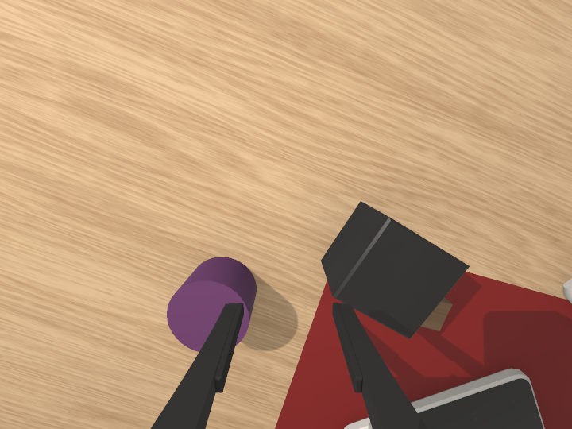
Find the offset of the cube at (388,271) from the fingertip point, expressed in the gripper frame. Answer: Right: 1.8in; up: 0.2in; forward: 0.9in
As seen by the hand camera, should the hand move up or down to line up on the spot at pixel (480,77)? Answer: Up
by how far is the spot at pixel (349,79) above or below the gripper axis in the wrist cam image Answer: Up: 3.8in
